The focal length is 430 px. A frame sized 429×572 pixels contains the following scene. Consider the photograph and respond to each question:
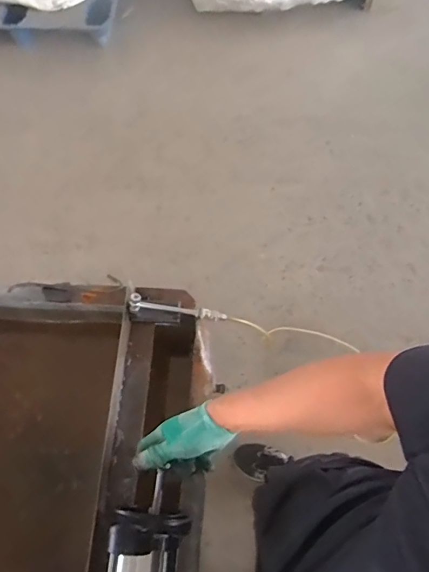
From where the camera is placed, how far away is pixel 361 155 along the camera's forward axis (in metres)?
1.89

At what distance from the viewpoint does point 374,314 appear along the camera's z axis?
1.58 meters

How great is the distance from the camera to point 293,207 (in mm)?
1742

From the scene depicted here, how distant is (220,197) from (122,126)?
0.55 metres

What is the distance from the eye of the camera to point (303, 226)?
5.634 feet

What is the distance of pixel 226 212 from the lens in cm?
173.5

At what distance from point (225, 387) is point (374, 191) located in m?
1.04

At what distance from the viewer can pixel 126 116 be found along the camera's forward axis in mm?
1860

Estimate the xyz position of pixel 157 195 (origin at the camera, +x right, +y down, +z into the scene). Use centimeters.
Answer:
(-24.0, -38.1, 180.5)

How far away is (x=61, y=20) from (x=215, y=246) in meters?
1.29

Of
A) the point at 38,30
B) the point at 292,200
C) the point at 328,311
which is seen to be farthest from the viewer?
the point at 38,30

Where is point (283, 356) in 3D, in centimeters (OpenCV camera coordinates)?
(23.7, 24.1, 146.6)

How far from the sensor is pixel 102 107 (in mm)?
1874

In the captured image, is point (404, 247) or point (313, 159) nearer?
point (404, 247)

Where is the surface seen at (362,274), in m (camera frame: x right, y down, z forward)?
(0.563, -0.044, 1.627)

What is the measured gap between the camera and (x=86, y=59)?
2.10 metres

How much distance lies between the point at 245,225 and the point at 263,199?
0.13m

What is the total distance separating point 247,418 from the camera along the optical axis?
55.7 centimetres

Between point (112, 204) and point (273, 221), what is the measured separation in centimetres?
67.6

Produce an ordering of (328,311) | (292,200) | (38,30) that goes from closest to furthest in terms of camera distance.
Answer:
(328,311) < (292,200) < (38,30)

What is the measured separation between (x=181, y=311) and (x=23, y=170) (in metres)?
1.45

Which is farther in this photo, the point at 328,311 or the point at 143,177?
the point at 143,177
